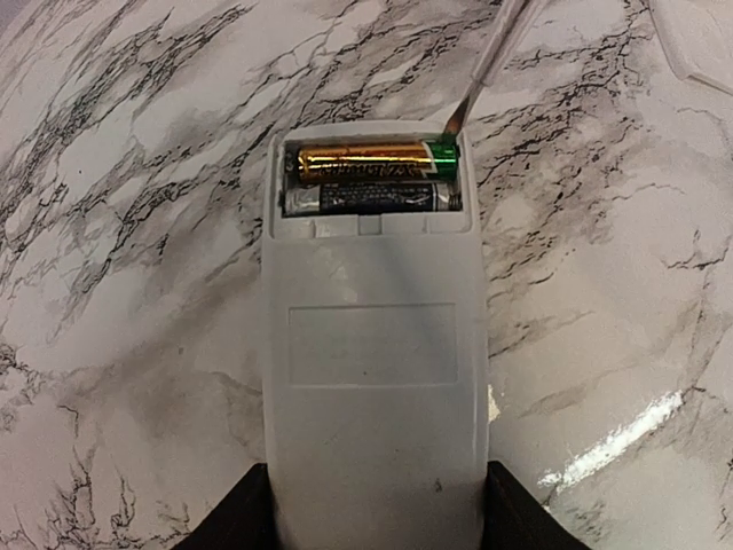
1. Tell me the distance between the camera and the spot at pixel (621, 71).
11 cm
2. Let me know the depth of the spot at pixel (218, 438).
11 cm
3. which one is more distant the spot at pixel (572, 344) or the spot at pixel (105, 355)
the spot at pixel (105, 355)
4. Estimate how far from the lens the spot at pixel (703, 324) is.
9 cm
